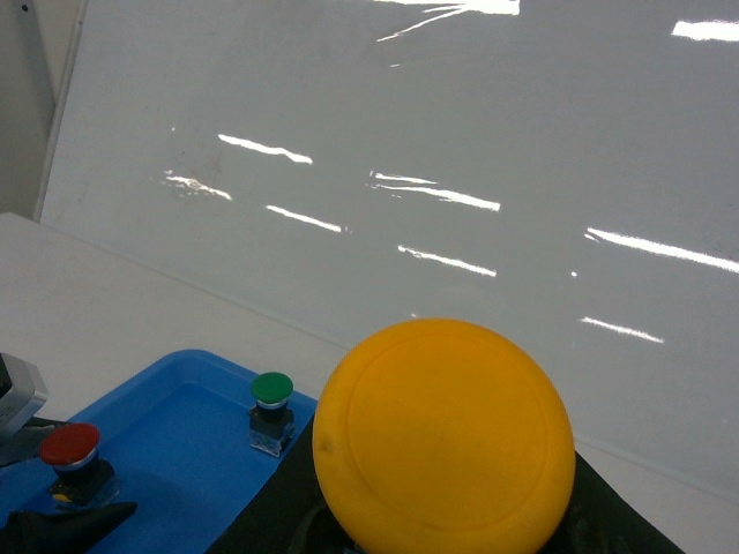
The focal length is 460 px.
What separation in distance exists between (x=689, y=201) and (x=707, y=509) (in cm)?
31.3

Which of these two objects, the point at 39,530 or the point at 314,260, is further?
the point at 314,260

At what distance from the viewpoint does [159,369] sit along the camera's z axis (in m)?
0.483

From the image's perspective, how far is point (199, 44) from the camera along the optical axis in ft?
2.359

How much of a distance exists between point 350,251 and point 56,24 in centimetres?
68.4

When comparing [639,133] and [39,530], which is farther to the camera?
[639,133]

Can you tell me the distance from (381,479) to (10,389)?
0.298 m

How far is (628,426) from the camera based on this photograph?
0.508 m

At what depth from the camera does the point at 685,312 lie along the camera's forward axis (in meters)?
0.489

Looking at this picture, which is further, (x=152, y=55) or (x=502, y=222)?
(x=152, y=55)

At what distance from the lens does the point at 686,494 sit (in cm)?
46.4

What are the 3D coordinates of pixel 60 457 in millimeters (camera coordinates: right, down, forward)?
(-226, 125, 326)

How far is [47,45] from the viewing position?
0.800 meters

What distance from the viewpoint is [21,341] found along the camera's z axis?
549 mm

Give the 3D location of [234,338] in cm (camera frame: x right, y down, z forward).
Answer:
(-18.6, 7.2, 59.9)

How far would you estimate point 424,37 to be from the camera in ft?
1.944

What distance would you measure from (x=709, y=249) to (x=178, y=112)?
29.54 inches
